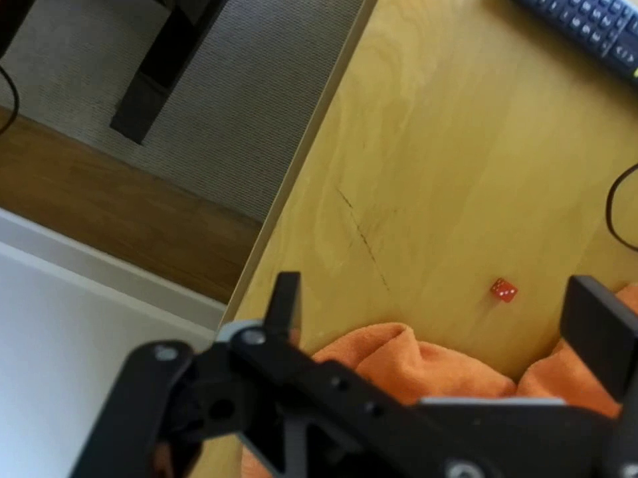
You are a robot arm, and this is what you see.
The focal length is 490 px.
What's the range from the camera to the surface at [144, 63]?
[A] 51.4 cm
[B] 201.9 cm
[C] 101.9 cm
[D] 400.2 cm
[C]

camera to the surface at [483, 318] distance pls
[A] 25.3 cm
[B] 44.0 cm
[B]

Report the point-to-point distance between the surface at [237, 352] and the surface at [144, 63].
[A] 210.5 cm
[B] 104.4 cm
[B]

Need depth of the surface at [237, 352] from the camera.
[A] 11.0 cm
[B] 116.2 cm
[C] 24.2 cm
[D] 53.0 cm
[A]

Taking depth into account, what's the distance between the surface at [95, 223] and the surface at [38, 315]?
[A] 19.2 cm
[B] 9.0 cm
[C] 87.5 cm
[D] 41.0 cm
[D]

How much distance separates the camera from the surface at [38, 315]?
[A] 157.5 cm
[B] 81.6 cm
[B]

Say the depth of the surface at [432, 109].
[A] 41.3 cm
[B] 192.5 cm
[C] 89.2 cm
[A]

